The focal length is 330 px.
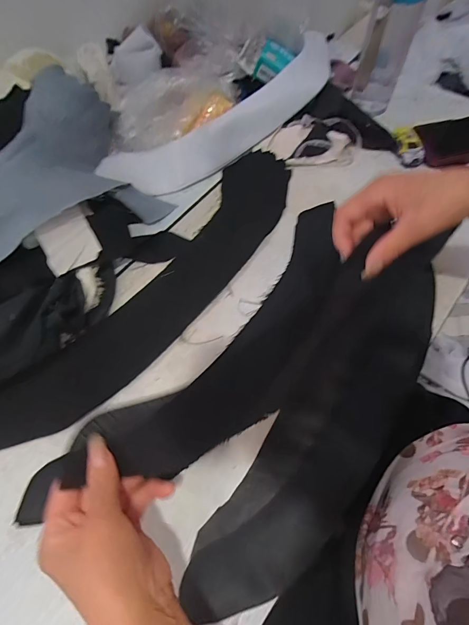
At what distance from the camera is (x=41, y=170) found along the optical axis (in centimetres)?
36.9

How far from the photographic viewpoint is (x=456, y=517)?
0.268 meters

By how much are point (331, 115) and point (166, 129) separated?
240 mm

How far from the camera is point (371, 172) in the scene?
48.5 cm

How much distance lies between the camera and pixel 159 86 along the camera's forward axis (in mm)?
461

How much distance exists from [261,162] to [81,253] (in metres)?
0.276

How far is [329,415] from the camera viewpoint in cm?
32.6

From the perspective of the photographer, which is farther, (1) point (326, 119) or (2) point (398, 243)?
(1) point (326, 119)

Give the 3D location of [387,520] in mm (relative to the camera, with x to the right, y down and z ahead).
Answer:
(153, 209, 332)

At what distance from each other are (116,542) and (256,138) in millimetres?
525

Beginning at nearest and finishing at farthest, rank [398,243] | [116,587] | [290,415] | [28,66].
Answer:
[116,587], [398,243], [290,415], [28,66]

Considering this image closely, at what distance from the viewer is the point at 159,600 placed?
19.9 centimetres

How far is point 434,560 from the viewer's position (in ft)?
0.841

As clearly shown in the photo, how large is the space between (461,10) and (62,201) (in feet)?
5.098

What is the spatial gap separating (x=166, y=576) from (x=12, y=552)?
0.177m

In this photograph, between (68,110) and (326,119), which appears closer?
(68,110)

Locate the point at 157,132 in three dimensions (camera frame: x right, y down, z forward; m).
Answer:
(-0.110, -0.258, 0.473)

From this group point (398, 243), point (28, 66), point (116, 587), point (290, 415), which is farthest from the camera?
point (28, 66)

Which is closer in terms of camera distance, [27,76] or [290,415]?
[290,415]

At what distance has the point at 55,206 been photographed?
1.199 feet

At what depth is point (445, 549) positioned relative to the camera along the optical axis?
0.255 m

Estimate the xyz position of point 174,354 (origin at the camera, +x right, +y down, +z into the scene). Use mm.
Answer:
(-66, 46, 363)

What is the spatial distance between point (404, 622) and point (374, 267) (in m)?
0.286
